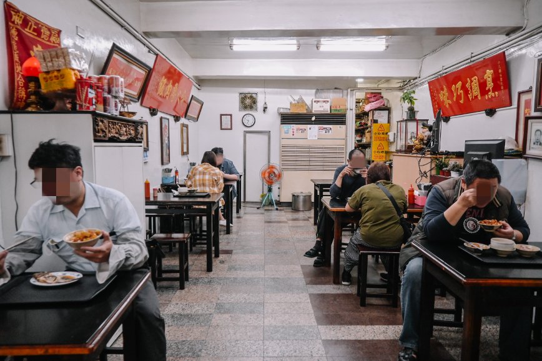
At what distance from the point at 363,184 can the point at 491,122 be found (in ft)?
7.55

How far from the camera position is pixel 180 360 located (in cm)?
242

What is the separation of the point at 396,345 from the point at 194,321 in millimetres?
1687

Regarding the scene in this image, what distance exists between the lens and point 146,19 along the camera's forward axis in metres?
4.88

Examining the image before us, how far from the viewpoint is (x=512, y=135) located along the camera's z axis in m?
4.55

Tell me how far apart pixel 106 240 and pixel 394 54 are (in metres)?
7.49

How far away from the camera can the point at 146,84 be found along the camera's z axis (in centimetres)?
511

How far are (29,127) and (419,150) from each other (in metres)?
5.23

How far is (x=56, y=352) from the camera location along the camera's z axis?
3.62 ft

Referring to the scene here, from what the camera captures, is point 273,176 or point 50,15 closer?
point 50,15

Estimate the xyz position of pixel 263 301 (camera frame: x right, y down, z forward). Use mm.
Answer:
(-72, 1212, 3379)

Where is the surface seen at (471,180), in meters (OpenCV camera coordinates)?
(1.28, 0.00, 2.16)

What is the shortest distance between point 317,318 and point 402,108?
6.80 meters

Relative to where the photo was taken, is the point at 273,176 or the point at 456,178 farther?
the point at 273,176

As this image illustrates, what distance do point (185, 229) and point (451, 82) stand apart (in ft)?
17.7

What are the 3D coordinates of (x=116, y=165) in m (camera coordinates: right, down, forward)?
(-1.25, -0.12, 2.74)

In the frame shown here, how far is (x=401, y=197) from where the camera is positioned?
11.1 ft

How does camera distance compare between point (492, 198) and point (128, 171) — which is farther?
point (128, 171)

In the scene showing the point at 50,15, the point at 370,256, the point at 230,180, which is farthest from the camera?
the point at 230,180

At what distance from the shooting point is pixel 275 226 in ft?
22.1

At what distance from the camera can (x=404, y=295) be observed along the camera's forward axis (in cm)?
244

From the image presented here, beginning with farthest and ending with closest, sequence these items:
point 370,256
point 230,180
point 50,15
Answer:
1. point 230,180
2. point 370,256
3. point 50,15

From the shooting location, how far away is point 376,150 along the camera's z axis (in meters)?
8.73
